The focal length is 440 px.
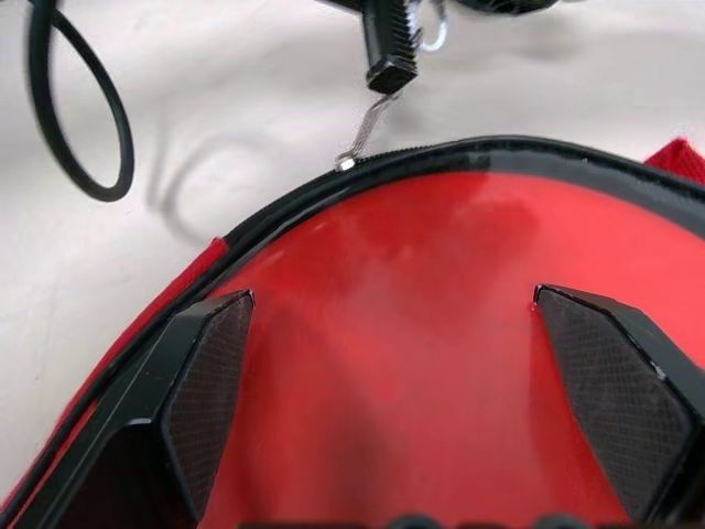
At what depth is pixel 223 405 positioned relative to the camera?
80mm

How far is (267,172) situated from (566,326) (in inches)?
4.67

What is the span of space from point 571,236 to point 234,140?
5.23 inches

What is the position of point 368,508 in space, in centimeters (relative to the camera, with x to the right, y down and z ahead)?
(0.4, 4.7, 8.4)

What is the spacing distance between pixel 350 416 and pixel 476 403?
0.093ft

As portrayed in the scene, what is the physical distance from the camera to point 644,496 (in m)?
0.067

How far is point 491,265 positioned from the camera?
11.8 centimetres

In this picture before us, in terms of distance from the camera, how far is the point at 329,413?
0.096m

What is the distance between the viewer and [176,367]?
0.067 m

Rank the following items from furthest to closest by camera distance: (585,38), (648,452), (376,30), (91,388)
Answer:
1. (585,38)
2. (376,30)
3. (91,388)
4. (648,452)

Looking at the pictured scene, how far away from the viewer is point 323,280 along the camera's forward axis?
0.116 metres

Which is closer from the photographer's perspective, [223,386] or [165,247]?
[223,386]

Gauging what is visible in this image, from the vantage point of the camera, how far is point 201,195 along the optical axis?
0.535 ft

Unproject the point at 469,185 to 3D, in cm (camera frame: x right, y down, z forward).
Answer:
(3.7, -2.4, 13.4)

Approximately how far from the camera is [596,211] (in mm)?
125

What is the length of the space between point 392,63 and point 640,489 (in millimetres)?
127

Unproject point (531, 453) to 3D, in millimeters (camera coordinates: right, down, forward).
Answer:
(38, 39, 89)

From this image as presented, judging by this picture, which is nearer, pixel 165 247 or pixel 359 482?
pixel 359 482

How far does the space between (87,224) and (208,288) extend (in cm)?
7.9

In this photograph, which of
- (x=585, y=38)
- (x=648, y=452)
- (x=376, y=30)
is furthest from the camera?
(x=585, y=38)

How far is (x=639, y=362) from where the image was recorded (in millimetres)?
68

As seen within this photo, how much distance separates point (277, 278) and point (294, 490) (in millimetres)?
52
